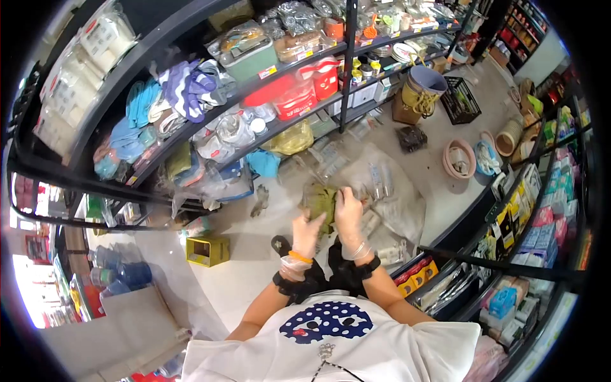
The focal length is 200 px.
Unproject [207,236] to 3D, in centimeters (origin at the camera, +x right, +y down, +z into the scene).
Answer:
(-75.6, 40.3, 142.1)

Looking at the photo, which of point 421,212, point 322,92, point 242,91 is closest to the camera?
point 242,91

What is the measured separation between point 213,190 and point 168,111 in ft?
1.809

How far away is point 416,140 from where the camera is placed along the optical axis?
1.325 metres

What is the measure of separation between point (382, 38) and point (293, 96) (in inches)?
20.81

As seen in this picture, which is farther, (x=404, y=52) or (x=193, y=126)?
(x=404, y=52)

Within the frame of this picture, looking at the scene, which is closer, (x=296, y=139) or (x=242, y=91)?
(x=242, y=91)

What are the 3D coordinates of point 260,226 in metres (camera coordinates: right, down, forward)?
(-0.308, 0.313, 1.470)

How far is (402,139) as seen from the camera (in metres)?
1.335

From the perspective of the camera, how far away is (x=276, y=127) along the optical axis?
102.5 cm

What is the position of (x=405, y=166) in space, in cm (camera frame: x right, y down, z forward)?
(79.6, -15.2, 131.6)

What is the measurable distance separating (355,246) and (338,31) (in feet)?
2.504

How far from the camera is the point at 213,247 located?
1.232 meters

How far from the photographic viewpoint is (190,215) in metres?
1.386

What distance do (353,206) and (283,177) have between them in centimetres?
107.9

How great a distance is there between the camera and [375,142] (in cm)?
133.7

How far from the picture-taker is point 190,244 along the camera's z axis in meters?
1.212

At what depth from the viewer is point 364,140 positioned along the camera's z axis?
4.491ft

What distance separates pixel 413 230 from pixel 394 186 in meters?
0.356

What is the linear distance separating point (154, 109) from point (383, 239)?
1.554 m

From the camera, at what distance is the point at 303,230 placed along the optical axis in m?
0.413

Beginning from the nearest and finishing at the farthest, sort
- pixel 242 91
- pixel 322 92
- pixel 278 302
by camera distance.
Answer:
pixel 278 302 → pixel 242 91 → pixel 322 92
